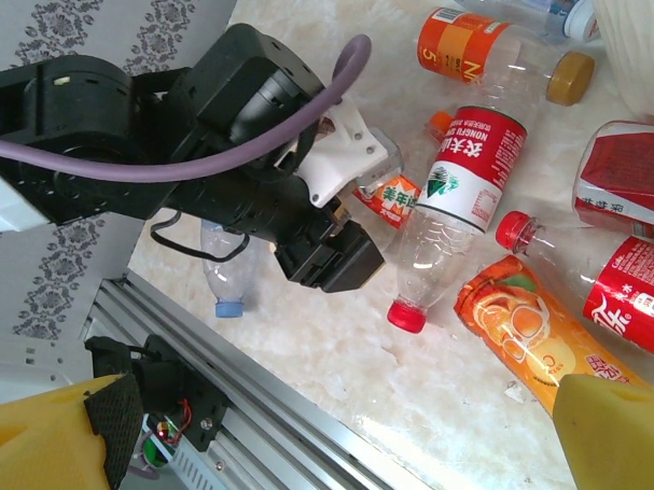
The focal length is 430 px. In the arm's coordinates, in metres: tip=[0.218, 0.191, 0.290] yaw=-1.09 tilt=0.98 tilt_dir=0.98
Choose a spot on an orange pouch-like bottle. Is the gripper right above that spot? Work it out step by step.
Orange pouch-like bottle: at (506, 306)
Going straight down, the gripper lands at: (570, 393)
Offset right in the image ~ -0.019 m
Offset up in the image ~ 0.056 m
Image right, in the arm's axes = (cos(yaw), sin(yaw)) = (cos(-1.09), sin(-1.09)) = (0.462, -0.887)
Image up, in the arm's axes = (-sin(yaw), cos(yaw)) = (0.887, 0.462)
Move = offset right * image right + offset up * image up = -0.019 * (0.462, -0.887) + 0.056 * (0.887, 0.462) = (0.041, 0.043) m
New position = tip + move = (0.218, 0.191) + (0.041, 0.043) = (0.259, 0.234) m
Distance to move = sqrt(0.041**2 + 0.043**2) = 0.059 m
Lined up (within 0.02 m)? 0.059 >= 0.02, so no
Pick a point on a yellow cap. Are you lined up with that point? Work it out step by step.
Yellow cap: at (568, 85)
Going straight down, the gripper lands at: (570, 393)
Offset right in the image ~ 0.047 m
Offset up in the image ~ 0.224 m
Image right, in the arm's axes = (cos(yaw), sin(yaw)) = (cos(-1.09), sin(-1.09)) = (0.462, -0.887)
Image up, in the arm's axes = (-sin(yaw), cos(yaw)) = (0.887, 0.462)
Move = offset right * image right + offset up * image up = 0.047 * (0.462, -0.887) + 0.224 * (0.887, 0.462) = (0.220, 0.062) m
New position = tip + move = (0.218, 0.191) + (0.220, 0.062) = (0.438, 0.253) m
Distance to move = sqrt(0.220**2 + 0.062**2) = 0.229 m
Lined up (within 0.02 m)? 0.229 >= 0.02, so no
